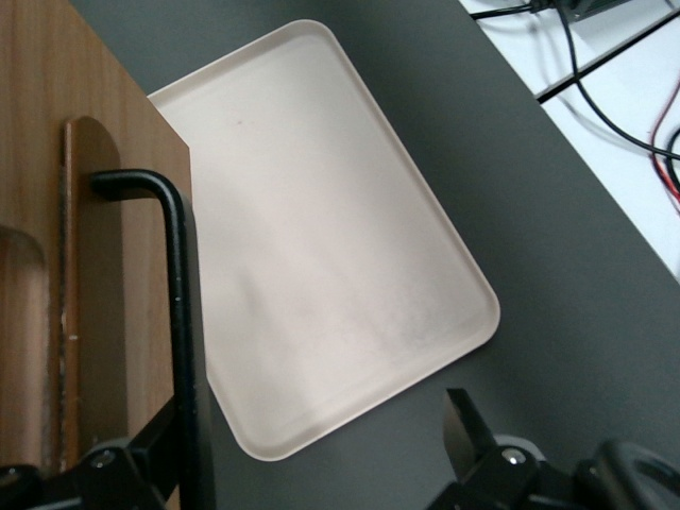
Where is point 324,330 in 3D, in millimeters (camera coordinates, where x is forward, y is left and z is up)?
(391, 19, -72)

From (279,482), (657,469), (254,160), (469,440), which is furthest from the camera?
(254,160)

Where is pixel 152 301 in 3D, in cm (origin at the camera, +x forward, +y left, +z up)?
(18.5, 8.7, -2.1)

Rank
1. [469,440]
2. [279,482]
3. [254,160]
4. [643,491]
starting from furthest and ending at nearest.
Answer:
[254,160]
[279,482]
[469,440]
[643,491]

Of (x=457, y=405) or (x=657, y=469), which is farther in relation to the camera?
(x=657, y=469)

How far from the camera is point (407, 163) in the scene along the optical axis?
0.416 m

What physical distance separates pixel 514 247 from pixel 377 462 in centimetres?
24.2

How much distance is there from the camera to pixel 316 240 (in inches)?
16.01

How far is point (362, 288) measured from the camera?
397mm

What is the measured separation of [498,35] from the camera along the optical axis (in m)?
0.455

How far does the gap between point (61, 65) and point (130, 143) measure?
0.139 ft

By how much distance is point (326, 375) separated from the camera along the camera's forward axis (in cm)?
38.4

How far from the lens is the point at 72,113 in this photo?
0.146m

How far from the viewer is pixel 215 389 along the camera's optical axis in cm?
38.4

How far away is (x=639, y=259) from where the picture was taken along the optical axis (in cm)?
39.5

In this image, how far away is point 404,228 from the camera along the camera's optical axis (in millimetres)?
406

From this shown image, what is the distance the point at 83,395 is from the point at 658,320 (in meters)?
0.459

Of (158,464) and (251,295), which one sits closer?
(158,464)

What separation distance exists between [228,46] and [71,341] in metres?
0.411

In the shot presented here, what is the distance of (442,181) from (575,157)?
5.45 inches

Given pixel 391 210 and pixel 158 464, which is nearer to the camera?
pixel 158 464

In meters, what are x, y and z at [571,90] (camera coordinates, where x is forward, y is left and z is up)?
(0.442, -0.246, 0.180)

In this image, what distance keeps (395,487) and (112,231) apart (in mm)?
332
